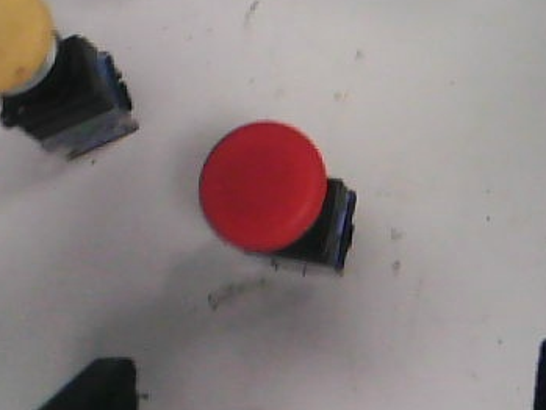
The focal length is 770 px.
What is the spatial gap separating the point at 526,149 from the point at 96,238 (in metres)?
0.171

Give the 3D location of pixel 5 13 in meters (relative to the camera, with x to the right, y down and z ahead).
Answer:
(-0.084, -0.061, 0.252)

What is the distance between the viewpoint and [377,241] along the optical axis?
29.3cm

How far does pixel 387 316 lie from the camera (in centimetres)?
28.4

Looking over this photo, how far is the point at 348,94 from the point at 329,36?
2.7cm

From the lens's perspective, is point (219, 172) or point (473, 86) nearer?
point (219, 172)

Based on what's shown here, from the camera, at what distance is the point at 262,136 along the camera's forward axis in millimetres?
220

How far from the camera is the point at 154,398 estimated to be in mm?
291

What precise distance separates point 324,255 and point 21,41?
118 mm

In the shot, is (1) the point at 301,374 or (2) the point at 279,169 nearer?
(2) the point at 279,169

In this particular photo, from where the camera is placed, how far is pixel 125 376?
0.107 metres

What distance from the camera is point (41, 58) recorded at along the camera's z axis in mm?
252

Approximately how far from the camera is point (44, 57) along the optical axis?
254mm

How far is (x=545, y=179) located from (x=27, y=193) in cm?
20.5

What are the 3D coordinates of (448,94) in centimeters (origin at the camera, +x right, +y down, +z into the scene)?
(7.0, -4.4, 30.2)

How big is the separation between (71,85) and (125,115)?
0.109 ft

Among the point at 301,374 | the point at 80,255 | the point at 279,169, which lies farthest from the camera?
the point at 80,255

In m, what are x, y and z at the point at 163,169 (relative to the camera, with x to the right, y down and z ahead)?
(-0.043, -0.014, 0.313)

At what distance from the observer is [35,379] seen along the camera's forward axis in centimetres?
30.1

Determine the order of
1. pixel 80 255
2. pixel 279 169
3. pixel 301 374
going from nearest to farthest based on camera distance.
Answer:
pixel 279 169
pixel 301 374
pixel 80 255

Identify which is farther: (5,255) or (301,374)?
(5,255)

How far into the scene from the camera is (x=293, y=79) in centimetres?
31.6

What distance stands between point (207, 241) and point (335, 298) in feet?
0.179
